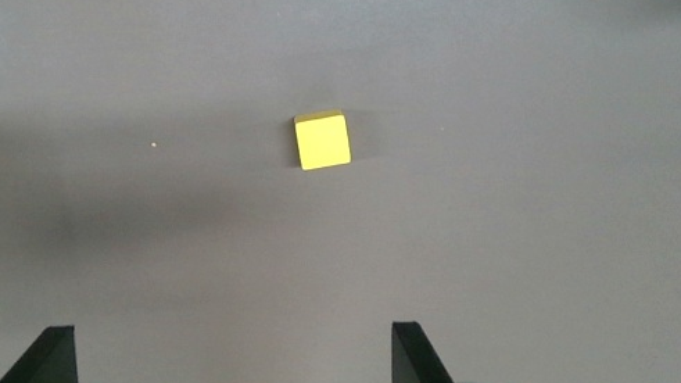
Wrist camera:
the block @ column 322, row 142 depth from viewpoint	0.539 metres
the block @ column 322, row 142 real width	0.053 metres
